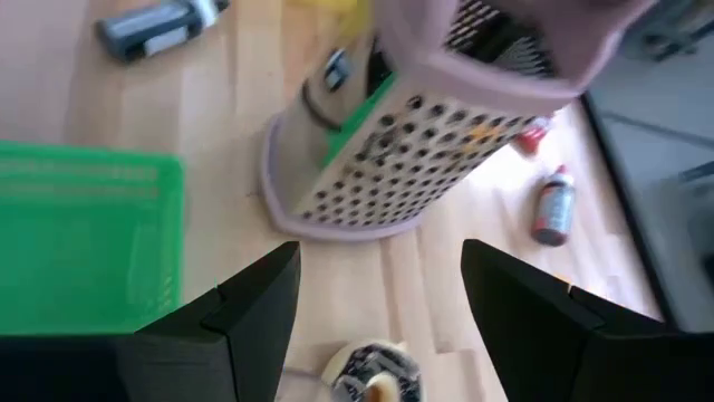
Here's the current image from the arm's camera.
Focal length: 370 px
- What's the planar correction from the current tool axis to the grater?
- 2.5 cm to the right, 5.2 cm up.
- How far do the fingertips need to slide left or right to match up with the small dark bottle near column 556, row 202?
- 22.4 cm to the right.
- how much further forward from the gripper tips to the grater
- About 6.5 cm.
- Estimate how much forward motion is left before the fingertips draw even with the small dark bottle near column 556, row 202.
- About 30.1 cm.
